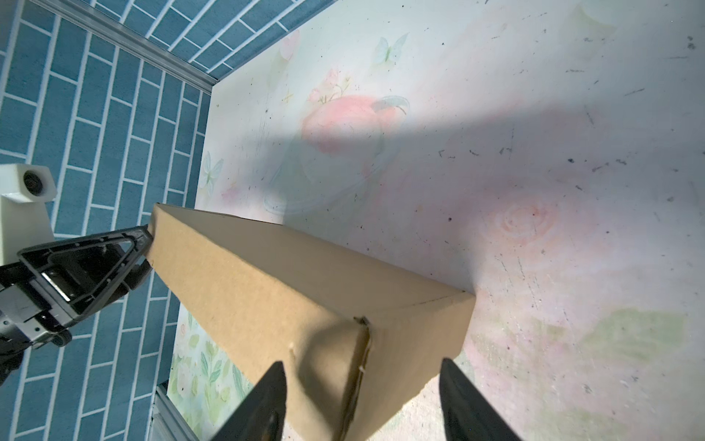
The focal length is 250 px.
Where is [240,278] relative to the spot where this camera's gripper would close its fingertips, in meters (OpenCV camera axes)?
(-0.062, -0.027, 0.038)

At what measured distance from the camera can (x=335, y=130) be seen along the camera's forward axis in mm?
345

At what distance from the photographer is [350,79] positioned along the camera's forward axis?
0.339 metres

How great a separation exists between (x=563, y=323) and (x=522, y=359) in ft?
0.125

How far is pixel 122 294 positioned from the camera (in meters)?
0.264

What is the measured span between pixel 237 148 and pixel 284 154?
0.167 metres

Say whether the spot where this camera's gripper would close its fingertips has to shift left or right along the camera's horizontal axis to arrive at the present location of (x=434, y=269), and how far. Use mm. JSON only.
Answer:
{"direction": "right", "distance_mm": 74}

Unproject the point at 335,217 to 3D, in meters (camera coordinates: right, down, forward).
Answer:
(-0.030, -0.016, 0.324)

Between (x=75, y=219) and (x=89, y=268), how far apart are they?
16.70 inches

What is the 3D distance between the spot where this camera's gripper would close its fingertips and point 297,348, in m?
0.025

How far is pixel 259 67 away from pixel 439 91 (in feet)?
1.344

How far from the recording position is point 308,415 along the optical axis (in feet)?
0.306

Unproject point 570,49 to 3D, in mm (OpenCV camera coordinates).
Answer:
(167, -134, 196)

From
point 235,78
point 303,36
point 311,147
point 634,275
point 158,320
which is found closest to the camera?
point 634,275

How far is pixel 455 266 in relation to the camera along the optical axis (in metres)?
0.227

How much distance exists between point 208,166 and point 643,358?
726mm

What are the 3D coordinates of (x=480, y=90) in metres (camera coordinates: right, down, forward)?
(0.115, -0.124, 0.233)

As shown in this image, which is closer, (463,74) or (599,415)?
(599,415)

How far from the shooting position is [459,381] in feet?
0.262

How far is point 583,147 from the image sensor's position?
0.184 meters

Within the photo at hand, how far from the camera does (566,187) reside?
18.7 cm

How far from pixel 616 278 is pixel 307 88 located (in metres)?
0.416

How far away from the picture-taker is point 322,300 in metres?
0.102

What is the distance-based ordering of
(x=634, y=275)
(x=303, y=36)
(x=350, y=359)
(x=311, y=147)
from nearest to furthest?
1. (x=350, y=359)
2. (x=634, y=275)
3. (x=311, y=147)
4. (x=303, y=36)

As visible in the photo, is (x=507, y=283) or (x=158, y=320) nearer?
(x=507, y=283)

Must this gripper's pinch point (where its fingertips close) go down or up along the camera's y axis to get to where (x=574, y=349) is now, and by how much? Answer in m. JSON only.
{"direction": "down", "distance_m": 0.027}
